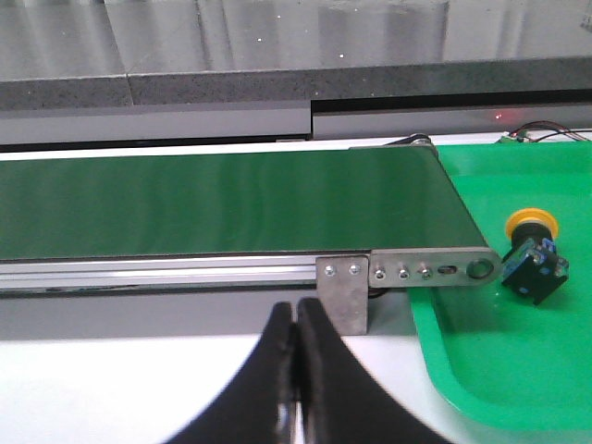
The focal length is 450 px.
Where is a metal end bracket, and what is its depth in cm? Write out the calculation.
Position in the image: (347, 291)
Opposite edges: (318, 295), (367, 295)
Size in the image = 367 - 318 = 49 px
Actual size ≈ 3.2 cm
Depth = focal length · actual size / size in the image = 450 · 3.2 / 49 = 29.4 cm
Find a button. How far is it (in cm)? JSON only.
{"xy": [529, 252], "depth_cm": 32.0}
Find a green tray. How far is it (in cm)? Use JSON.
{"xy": [490, 371], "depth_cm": 28.8}
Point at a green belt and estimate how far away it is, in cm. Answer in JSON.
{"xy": [223, 213], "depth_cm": 33.3}
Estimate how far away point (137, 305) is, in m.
0.357
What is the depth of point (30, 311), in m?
0.356
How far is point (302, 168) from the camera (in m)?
0.386
